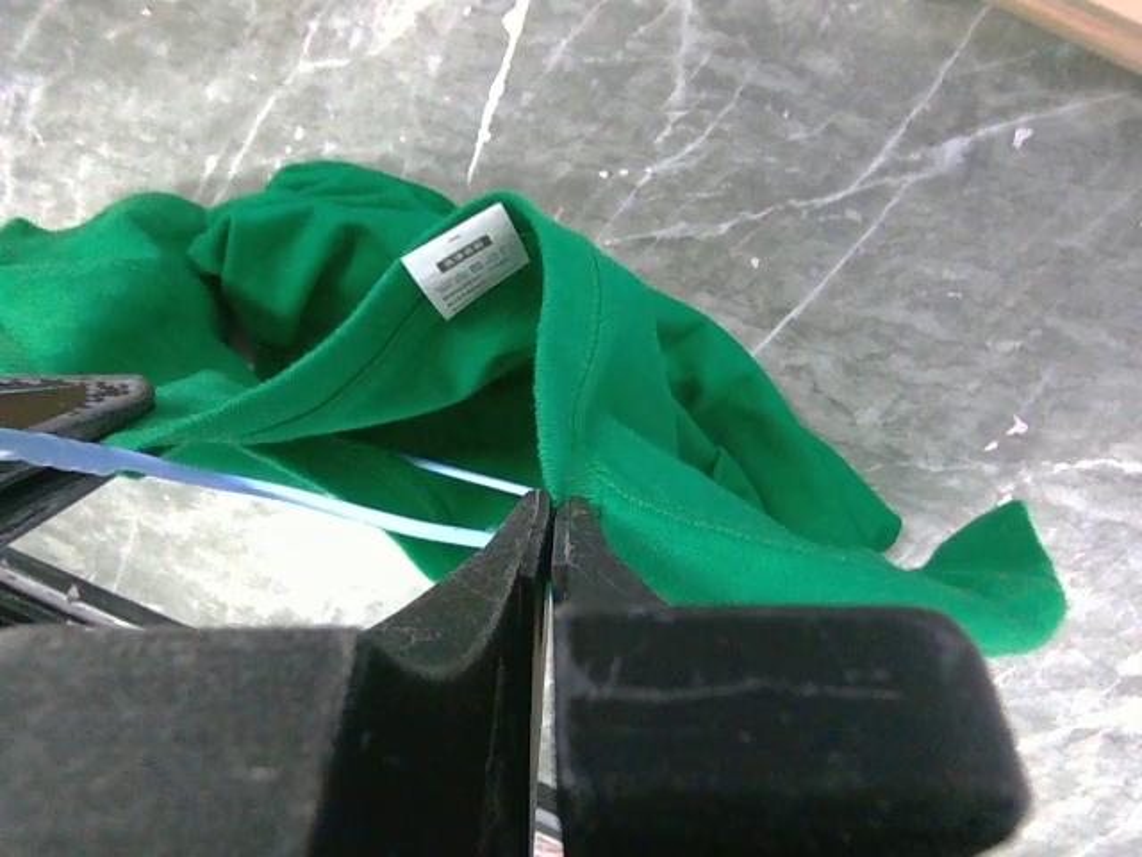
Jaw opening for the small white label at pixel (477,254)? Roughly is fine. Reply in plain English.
About 3 cm, judging by the image.
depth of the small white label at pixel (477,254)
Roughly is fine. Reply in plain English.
Depth: 19 cm.
